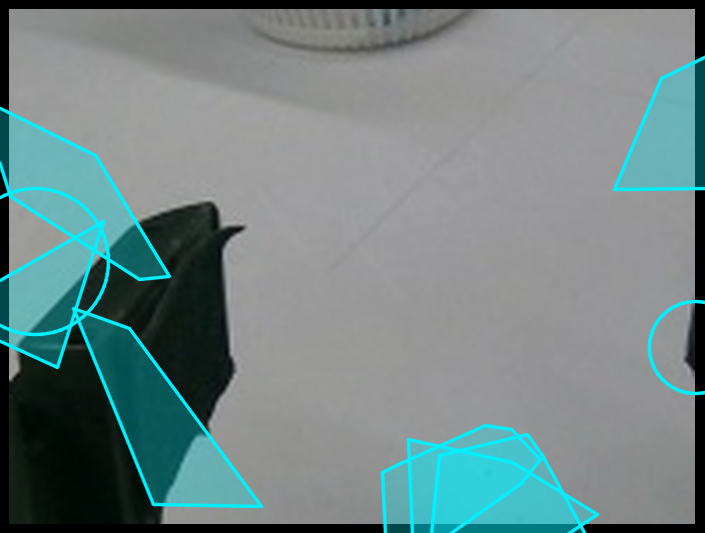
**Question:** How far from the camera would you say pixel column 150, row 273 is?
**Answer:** Its depth is about 0.082 m.

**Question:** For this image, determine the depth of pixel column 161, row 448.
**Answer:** Its depth is about 0.081 m.

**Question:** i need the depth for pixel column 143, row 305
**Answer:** That's 0.078 m.

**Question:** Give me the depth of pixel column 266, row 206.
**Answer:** It's about 0.261 m away.

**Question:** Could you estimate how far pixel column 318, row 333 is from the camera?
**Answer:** It's about 0.210 m away.

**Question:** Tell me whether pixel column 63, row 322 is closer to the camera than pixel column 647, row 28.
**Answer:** yes

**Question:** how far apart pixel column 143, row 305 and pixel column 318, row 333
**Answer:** About 0.133 m apart.

